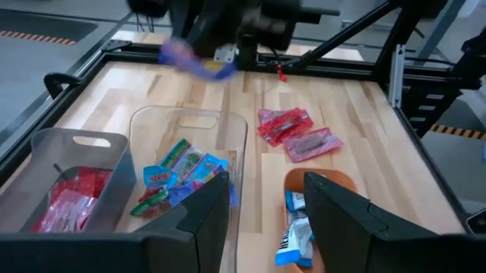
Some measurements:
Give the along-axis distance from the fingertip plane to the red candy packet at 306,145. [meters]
Roughly 0.34 meters

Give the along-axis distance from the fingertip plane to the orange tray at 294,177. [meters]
Roughly 0.23 meters

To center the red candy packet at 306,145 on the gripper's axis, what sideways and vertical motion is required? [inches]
4 inches right / 5 inches down

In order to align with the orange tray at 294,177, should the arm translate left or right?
Right

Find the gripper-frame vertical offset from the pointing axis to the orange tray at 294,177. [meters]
0.13 meters down

